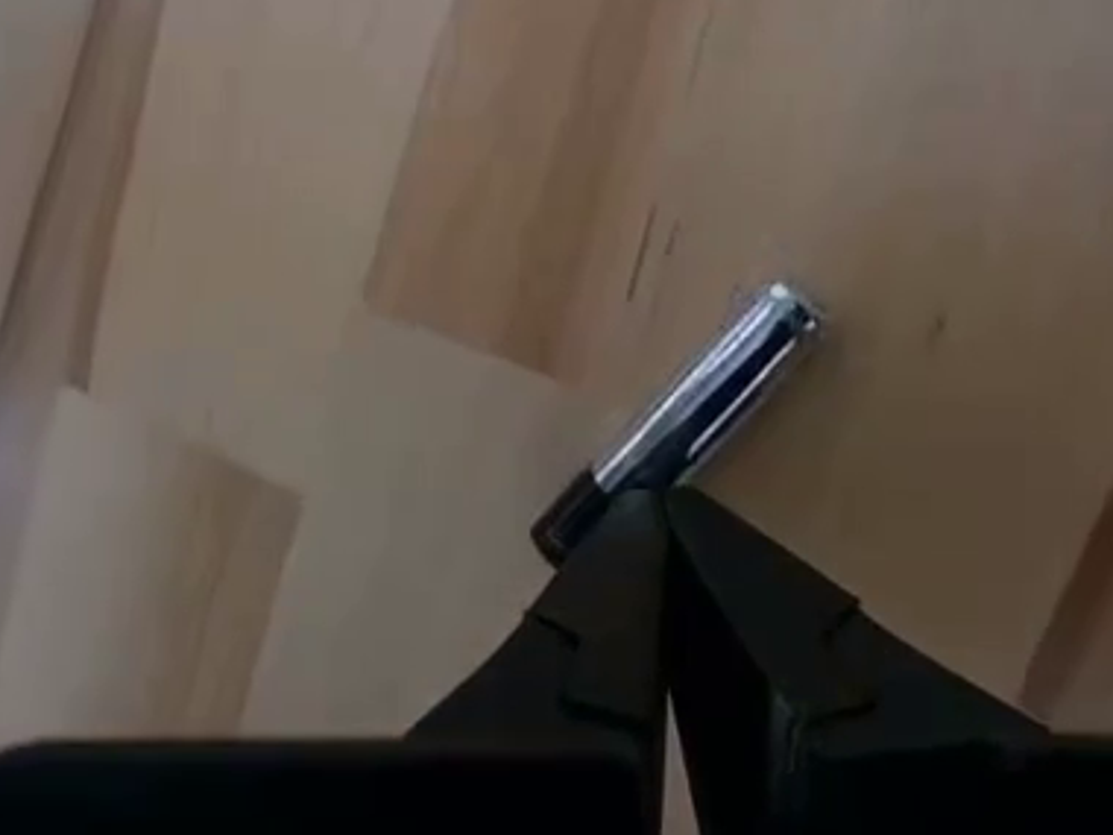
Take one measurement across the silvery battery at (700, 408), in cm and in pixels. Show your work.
Actual size ≈ 4.6 cm
Edge pixels: (551, 563), (808, 298)
Apparent size = sqrt((808 - 551)^2 + (563 - 298)^2) = 369 px
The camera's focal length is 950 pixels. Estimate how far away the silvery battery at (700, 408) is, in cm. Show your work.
Depth = focal length * actual size / apparent size = 950 * 4.6 / 369 = 11.8 cm
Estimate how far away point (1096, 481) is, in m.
0.102
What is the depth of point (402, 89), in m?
0.123
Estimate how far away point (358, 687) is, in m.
0.134
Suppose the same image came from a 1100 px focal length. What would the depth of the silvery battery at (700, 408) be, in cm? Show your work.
Depth = focal length * actual size / apparent size = 1100 * 4.6 / 369 = 13.7 cm
